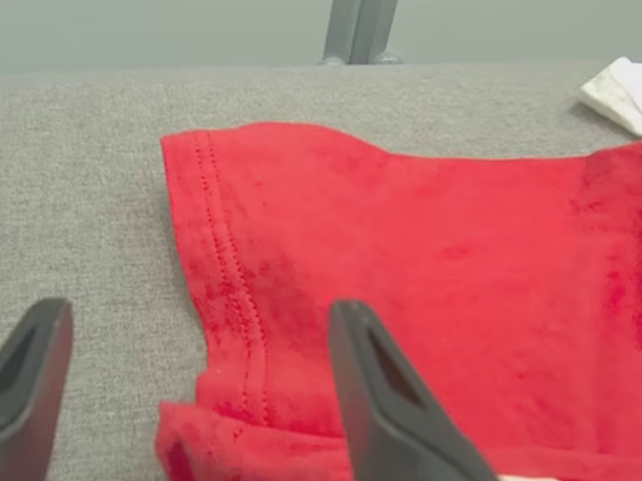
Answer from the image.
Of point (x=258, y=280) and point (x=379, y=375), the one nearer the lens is point (x=379, y=375).
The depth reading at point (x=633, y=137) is 0.335 m.
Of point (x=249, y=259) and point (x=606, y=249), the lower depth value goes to point (x=249, y=259).
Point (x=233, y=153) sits 0.225 m from the camera.
